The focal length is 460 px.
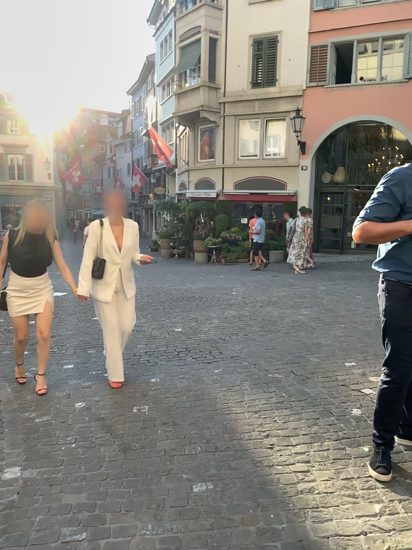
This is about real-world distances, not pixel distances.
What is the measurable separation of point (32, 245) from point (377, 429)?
2785mm

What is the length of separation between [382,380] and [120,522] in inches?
57.6

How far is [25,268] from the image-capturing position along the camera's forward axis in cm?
366

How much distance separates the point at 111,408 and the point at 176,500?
1.34 metres

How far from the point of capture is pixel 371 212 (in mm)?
2334

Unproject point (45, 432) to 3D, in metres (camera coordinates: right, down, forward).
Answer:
(-1.07, 1.08, 3.05)

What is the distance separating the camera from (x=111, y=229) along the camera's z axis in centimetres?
372

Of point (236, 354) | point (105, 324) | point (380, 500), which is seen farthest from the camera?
point (236, 354)

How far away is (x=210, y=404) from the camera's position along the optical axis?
3.44m

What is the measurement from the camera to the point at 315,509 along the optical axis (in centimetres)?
211

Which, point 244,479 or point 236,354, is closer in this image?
point 244,479

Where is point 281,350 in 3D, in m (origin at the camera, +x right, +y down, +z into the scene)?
(0.79, 0.84, 4.72)

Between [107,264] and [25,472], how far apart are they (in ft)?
5.60

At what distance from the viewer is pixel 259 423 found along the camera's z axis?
308 centimetres

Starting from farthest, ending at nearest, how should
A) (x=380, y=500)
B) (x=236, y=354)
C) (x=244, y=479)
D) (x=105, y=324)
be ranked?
(x=236, y=354) → (x=105, y=324) → (x=244, y=479) → (x=380, y=500)

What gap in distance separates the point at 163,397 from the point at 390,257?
7.01 ft

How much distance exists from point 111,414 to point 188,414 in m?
0.56

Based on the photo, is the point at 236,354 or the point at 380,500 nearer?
the point at 380,500

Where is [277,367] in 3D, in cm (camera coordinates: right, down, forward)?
(66, 91, 421)

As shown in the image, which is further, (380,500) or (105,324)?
(105,324)

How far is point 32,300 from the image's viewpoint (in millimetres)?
3658

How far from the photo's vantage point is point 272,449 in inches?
107

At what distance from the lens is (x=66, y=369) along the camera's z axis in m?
4.36
